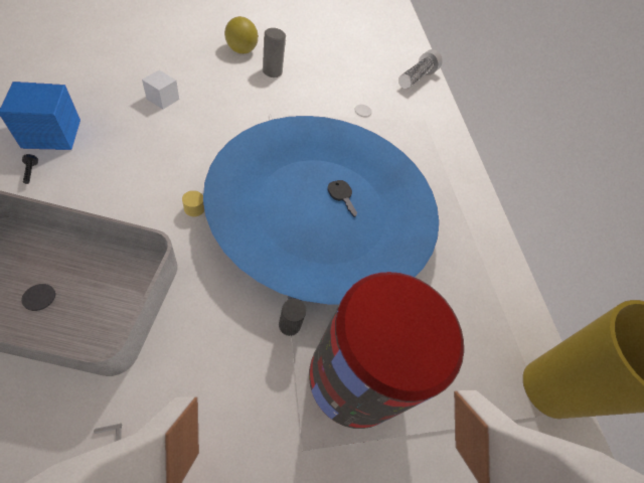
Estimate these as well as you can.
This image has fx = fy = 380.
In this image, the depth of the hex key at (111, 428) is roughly 25 cm.
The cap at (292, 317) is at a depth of 28 cm.
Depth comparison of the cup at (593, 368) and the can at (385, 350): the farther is the cup.
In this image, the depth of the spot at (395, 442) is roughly 28 cm.
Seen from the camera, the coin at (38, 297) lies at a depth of 29 cm.
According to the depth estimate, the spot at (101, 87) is 43 cm from the camera.
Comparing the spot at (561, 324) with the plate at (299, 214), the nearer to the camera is the plate at (299, 214).
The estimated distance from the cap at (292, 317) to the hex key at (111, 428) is 14 cm.
